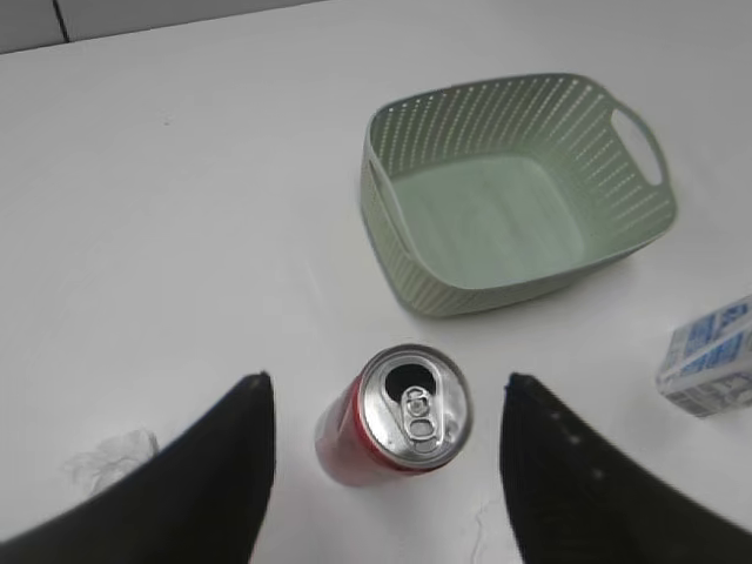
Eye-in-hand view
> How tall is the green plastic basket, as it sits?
9.4 cm
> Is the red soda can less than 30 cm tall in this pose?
yes
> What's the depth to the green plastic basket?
47.9 cm
